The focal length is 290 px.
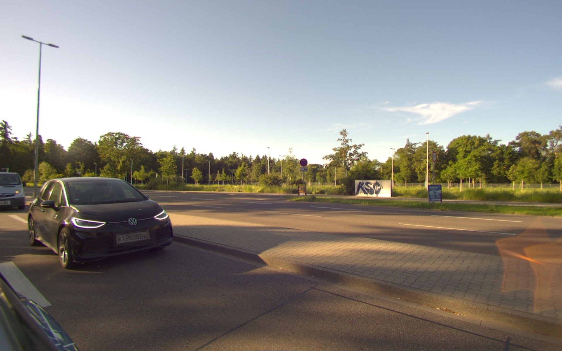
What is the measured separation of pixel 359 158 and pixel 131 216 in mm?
26096

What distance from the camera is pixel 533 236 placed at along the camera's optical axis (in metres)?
7.29

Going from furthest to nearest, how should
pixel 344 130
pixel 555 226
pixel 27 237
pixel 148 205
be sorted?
pixel 344 130
pixel 555 226
pixel 27 237
pixel 148 205

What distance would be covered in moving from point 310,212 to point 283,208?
209 centimetres

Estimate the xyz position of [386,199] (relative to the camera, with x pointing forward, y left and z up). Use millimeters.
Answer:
(19804, -7437, -1670)

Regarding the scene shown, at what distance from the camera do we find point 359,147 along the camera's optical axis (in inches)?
1129

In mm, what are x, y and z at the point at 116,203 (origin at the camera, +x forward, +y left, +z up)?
(5693, 3115, -546)

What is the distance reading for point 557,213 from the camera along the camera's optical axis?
12.2 m

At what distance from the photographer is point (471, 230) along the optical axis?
7.96 m

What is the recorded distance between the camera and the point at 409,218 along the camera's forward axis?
36.0ft

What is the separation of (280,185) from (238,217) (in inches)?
937

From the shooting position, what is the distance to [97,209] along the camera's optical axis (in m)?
5.07

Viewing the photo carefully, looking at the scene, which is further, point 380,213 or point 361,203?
point 361,203

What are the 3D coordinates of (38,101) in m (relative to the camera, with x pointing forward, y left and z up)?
(23.00, 18.77, 5.56)

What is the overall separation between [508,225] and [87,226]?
11.2 metres

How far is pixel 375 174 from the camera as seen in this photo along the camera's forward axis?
91.4ft

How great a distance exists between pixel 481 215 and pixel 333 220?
6.90 metres

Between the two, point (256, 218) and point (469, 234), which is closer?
point (469, 234)

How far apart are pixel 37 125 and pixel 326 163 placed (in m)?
24.7

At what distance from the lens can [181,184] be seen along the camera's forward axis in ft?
154

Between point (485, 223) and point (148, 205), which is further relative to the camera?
point (485, 223)

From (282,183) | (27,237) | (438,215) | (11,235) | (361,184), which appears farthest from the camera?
(282,183)

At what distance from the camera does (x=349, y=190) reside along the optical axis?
27.0 metres
